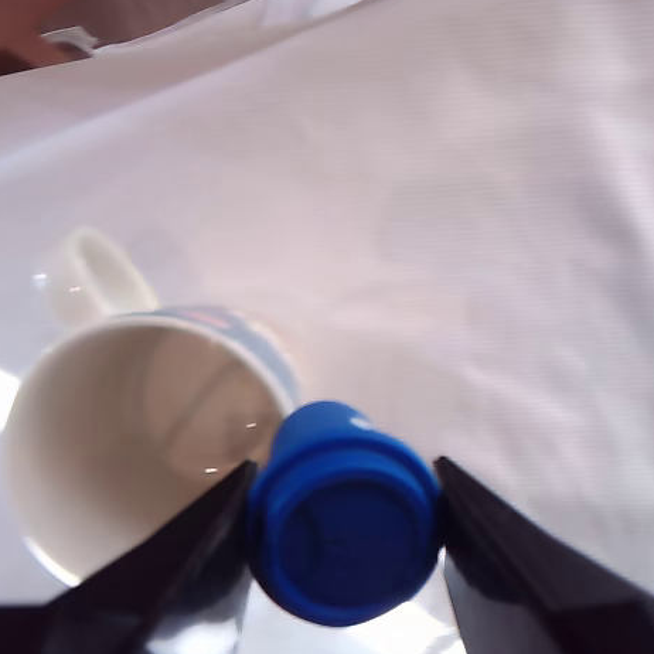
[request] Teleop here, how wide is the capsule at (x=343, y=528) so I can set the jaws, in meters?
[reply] 0.033 meters
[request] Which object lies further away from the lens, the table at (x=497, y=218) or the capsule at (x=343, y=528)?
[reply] the table
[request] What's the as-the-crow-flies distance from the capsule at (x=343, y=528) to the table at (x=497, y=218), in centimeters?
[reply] 16.7 centimeters
